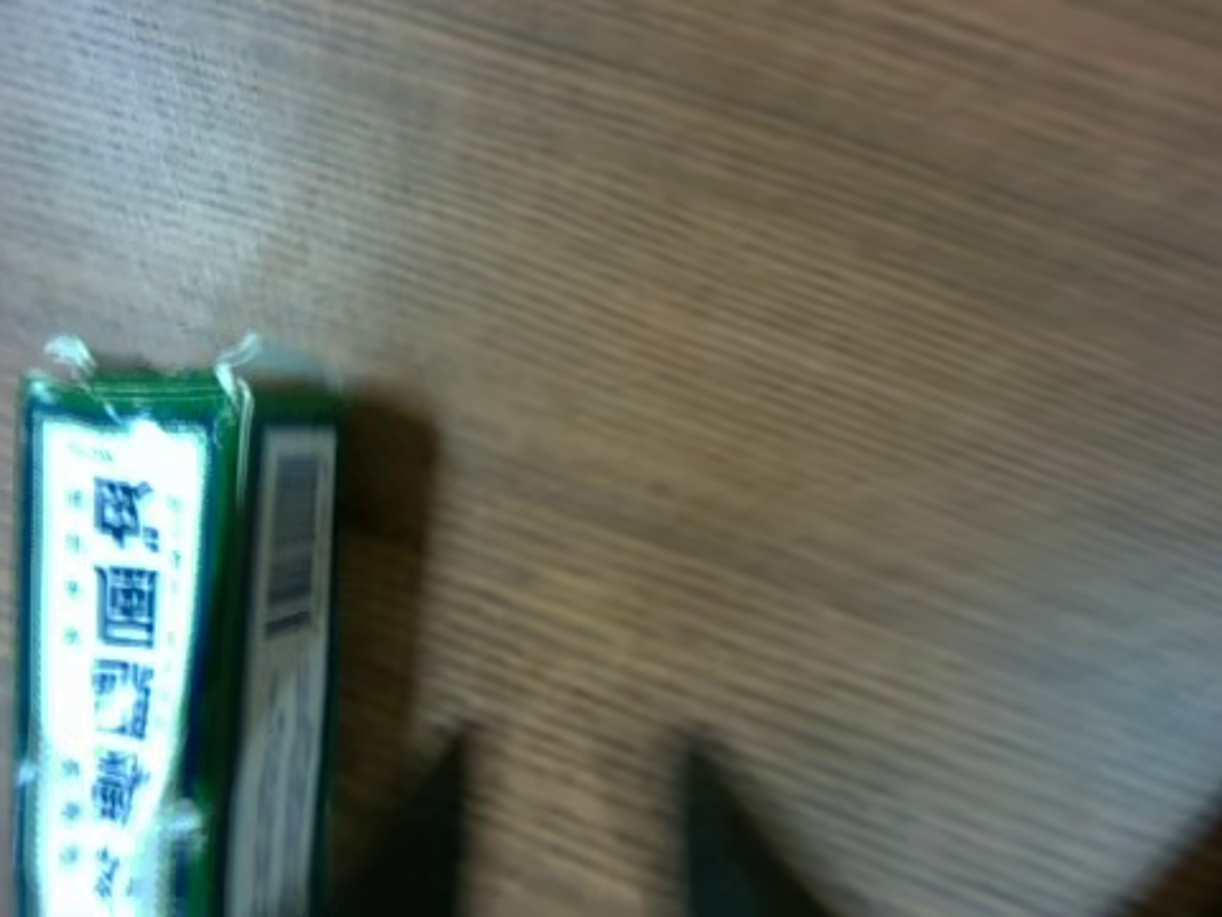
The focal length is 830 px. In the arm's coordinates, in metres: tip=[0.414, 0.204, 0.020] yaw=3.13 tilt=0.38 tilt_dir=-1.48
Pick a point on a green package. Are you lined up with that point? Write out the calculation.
Green package: pixel (179, 462)
Where the gripper would land: (582, 678)
Gap right in the image ≈ -0.043 m
Gap up in the image ≈ 0.033 m
Image right, in the arm's axes = (cos(yaw), sin(yaw)) = (cos(3.13), sin(3.13)) = (-1.000, 0.012)
Image up, in the arm's axes = (-sin(yaw), cos(yaw)) = (-0.012, -1.000)
Move = gap right * image right + gap up * image up = -0.043 * (-1.000, 0.012) + 0.033 * (-0.012, -1.000) = (0.043, -0.034) m
Target = tip + move = (0.414, 0.204) + (0.043, -0.034) = (0.457, 0.170) m
Distance to move = sqrt(0.043^2 + (-0.034)^2) = 0.055 m
Lined up (within 0.02 m)? 0.055 >= 0.02, so no
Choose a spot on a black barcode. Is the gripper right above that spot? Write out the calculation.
Black barcode: pixel (291, 538)
Where the gripper would land: (582, 678)
Gap right in the image ≈ -0.036 m
Gap up in the image ≈ 0.024 m
Image right, in the arm's axes = (cos(yaw), sin(yaw)) = (cos(3.13), sin(3.13)) = (-1.000, 0.012)
Image up, in the arm's axes = (-sin(yaw), cos(yaw)) = (-0.012, -1.000)
Move = gap right * image right + gap up * image up = -0.036 * (-1.000, 0.012) + 0.024 * (-0.012, -1.000) = (0.036, -0.024) m
Target = tip + move = (0.414, 0.204) + (0.036, -0.024) = (0.450, 0.180) m
Distance to move = sqrt(0.036^2 + (-0.024)^2) = 0.043 m
Lined up (within 0.02 m)? 0.043 >= 0.02, so no
